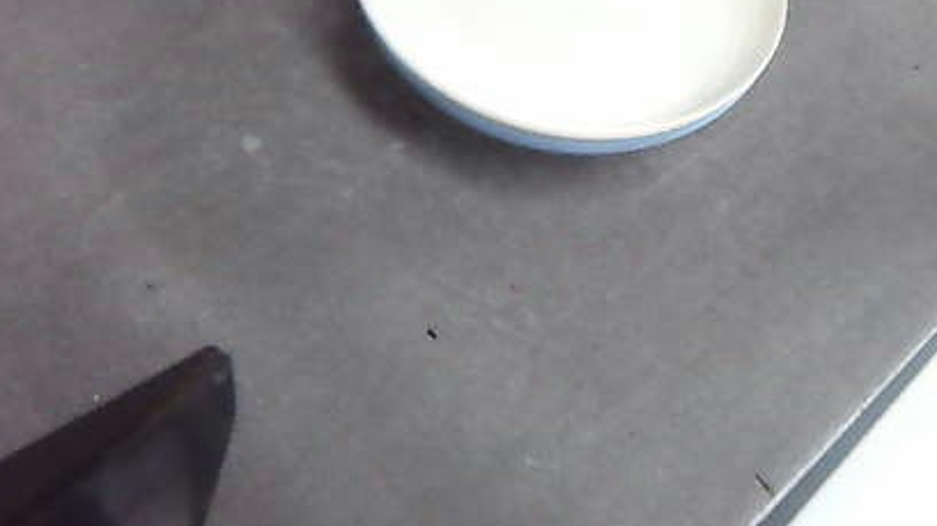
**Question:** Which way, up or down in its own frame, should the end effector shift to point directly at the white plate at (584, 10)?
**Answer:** down

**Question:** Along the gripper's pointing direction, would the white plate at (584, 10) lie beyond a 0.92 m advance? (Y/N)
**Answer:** N

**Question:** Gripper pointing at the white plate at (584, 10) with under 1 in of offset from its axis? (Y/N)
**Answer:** N

